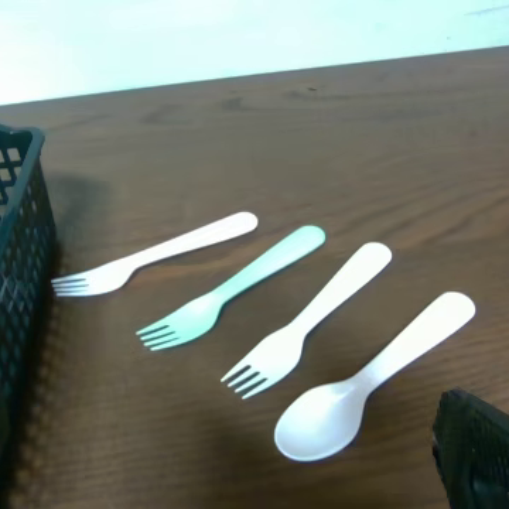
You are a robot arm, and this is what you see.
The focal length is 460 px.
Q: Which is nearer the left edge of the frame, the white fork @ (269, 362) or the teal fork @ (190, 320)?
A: The teal fork.
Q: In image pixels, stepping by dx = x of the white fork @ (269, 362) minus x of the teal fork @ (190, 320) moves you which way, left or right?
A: Right.
